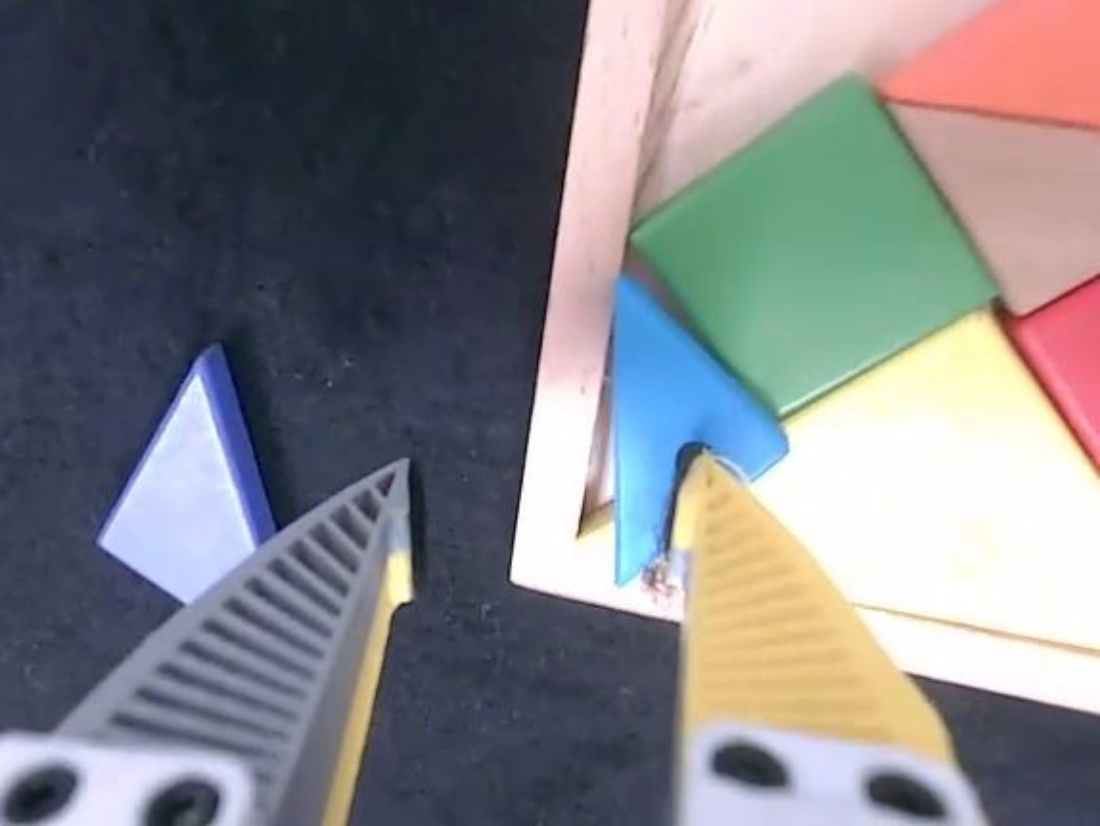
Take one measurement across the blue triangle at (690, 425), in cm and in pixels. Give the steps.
True size ≈ 2.4 cm
Opposite edges: (609, 429), (778, 422)
Apparent size = √((778 - 609)² + (429 - 422)²) = 169 px
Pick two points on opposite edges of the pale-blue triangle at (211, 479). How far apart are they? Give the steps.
True size ≈ 2.5 cm
Opposite edges: (149, 445), (271, 513)
Apparent size = √((271 - 149)² + (513 - 445)²) = 140 px
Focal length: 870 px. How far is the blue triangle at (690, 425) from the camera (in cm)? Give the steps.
Distance = focal length · true size / apparent size = 870 · 2.4 / 169 = 12.4 cm
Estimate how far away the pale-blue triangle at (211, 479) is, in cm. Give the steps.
Distance = focal length · true size / apparent size = 870 · 2.5 / 140 = 15.5 cm
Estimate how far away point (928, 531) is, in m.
0.14
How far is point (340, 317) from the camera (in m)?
0.15
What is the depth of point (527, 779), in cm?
17.1
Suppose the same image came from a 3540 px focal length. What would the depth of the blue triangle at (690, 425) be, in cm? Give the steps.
Distance = focal length · true size / apparent size = 3540 · 2.4 / 169 = 50.3 cm
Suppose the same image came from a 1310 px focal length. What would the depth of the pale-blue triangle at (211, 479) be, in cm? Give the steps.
Distance = focal length · true size / apparent size = 1310 · 2.5 / 140 = 23.4 cm
